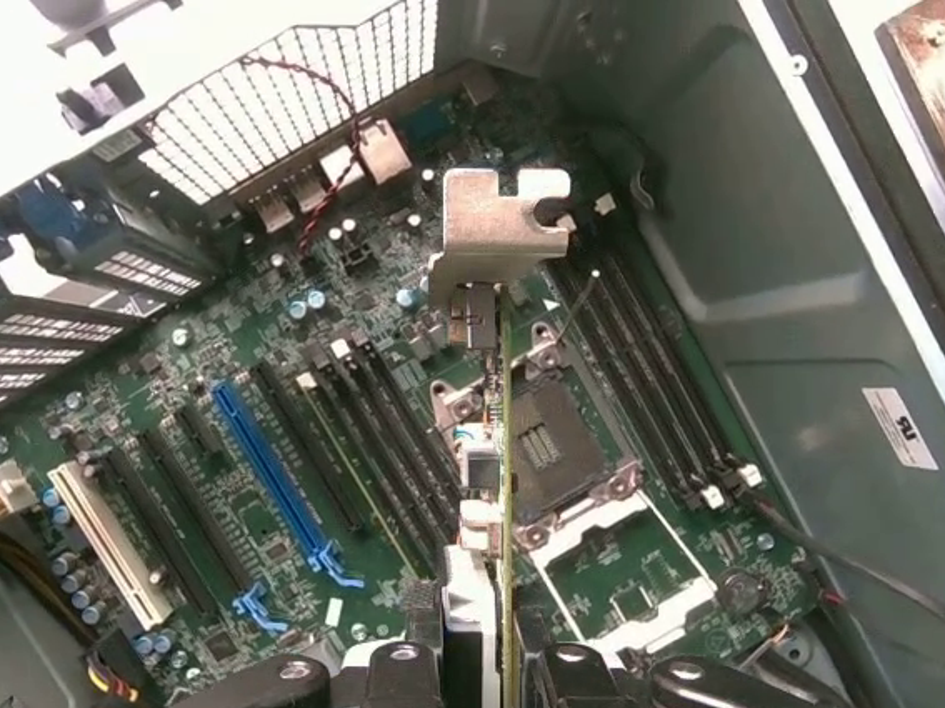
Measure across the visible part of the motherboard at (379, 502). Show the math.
True size ≈ 30.8 cm
Edge pixels: (135, 651), (683, 317)
Size in the image = sqrt((683 - 135)^2 + (651 - 317)^2) = 642 px
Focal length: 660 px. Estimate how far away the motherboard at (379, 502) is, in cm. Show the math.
Depth = focal length * true size / size in the image = 660 * 30.8 / 642 = 31.7 cm
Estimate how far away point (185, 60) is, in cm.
15.6
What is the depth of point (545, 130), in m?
0.308
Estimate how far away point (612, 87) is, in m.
0.267
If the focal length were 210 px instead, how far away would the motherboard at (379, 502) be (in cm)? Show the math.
Depth = focal length * true size / size in the image = 210 * 30.8 / 642 = 10.1 cm
